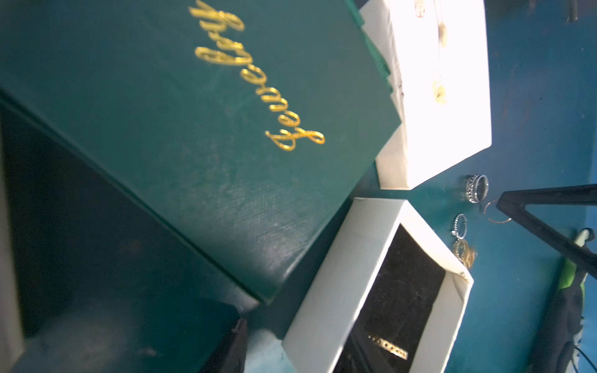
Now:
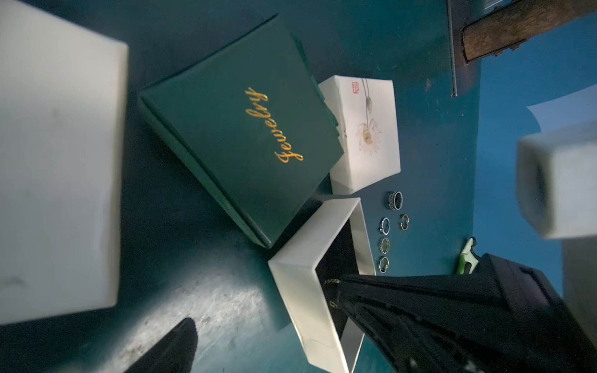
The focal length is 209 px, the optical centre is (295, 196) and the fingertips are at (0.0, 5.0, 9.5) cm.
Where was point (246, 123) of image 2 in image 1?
[200, 80]
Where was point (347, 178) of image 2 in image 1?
[405, 165]
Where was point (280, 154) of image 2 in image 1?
[278, 134]
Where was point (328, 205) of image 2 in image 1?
[364, 209]
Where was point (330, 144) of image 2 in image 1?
[377, 108]
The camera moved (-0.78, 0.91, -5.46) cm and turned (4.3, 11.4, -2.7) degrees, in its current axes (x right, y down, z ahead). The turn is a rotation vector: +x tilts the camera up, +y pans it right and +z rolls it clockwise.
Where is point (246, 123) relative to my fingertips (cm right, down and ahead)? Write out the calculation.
In image 1: (200, 80)
Lens distortion: small
Without the rotation = (200, 80) rotated by (-4.3, -11.4, 2.7) degrees = (155, 82)
Disparity in x = 155 - 246 = -91 px
Pixels from centre = 155 - 295 = -140 px
Depth = (focal length × move right - pixels from centre × move ahead) / disparity = (209 × (-0.78) - (-140) × (-5.46)) / (-91) = (-163.02 - 764.4) / (-91) = -927.42 / (-91) = 10.2 cm
Right of the camera ≈ -2.4 cm
Down from the camera ≈ -3.3 cm
From the fingertips = (right, down, depth) - fingertips = (-2.4, -3.3, 10.2) - (0.0, 5.0, 9.5) = (-2.4, -8.3, 0.7) cm
Between the fingers? no
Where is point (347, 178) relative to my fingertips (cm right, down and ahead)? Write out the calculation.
In image 1: (405, 165)
Lens distortion: small
Without the rotation = (405, 165) rotated by (-4.3, -11.4, 2.7) degrees = (357, 187)
Disparity in x = 357 - 347 = 10 px
Pixels from centre = 357 - 295 = 62 px
Depth = (focal length × move right - pixels from centre × move ahead) / disparity = (209 × (-0.78) - 62 × (-5.46)) / 10 = (-163.02 - (-338.52)) / 10 = 175.5 / 10 = 17.6 cm
Right of the camera = (x - centre x) × depth / focal length = (347 - 295) × 17.6 / 209 = 4.4 cm
Down from the camera = (y - centre y) × depth / focal length = (178 - 196) × 17.6 / 209 = -1.5 cm
From the fingertips = (right, down, depth) - fingertips = (4.4, -1.5, 17.6) - (0.0, 5.0, 9.5) = (4.4, -6.5, 8.1) cm
Between the fingers? no
